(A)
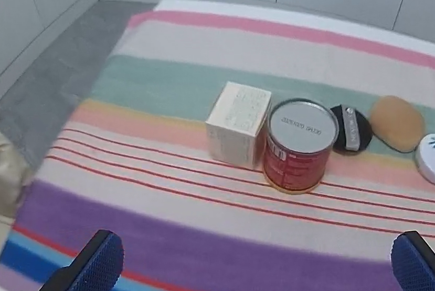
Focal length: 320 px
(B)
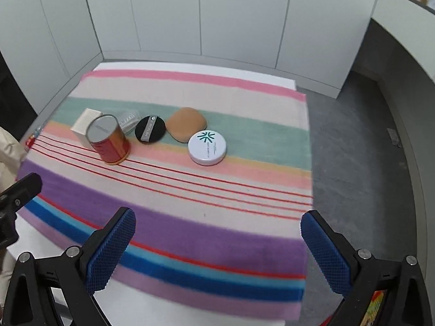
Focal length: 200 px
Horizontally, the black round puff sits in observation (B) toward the left.
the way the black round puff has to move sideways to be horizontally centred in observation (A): left.
